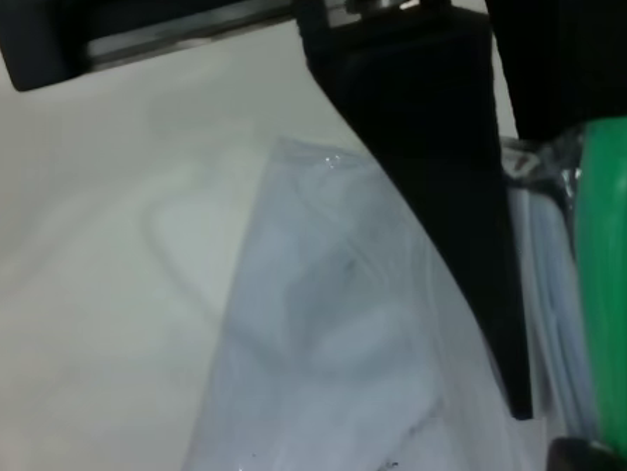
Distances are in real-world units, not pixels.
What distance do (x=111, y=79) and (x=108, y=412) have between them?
0.513ft

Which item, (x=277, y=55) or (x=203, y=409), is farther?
(x=277, y=55)

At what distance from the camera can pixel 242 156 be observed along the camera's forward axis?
361 mm

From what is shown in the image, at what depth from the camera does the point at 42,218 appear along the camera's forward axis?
1.223 ft

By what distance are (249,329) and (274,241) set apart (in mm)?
37

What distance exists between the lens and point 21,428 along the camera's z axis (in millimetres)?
334

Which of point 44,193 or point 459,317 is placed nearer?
point 459,317

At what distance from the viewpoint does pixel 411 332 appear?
31.2 cm

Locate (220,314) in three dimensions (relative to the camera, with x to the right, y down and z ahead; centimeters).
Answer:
(-3.7, 3.1, 33.4)

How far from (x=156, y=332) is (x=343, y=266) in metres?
0.079

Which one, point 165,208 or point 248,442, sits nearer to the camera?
point 248,442

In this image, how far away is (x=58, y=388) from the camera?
0.337 metres

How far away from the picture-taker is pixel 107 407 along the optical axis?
1.079ft

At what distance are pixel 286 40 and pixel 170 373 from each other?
155 millimetres

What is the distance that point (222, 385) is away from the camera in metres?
0.321

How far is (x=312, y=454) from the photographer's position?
301 mm

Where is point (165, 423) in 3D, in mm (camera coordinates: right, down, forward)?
(-56, 72, 321)

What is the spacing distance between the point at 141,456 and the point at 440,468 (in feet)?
0.365

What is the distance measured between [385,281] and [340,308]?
0.77 inches

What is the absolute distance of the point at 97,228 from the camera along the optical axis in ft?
1.194

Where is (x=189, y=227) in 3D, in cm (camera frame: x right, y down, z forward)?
(-5.2, -0.4, 35.3)
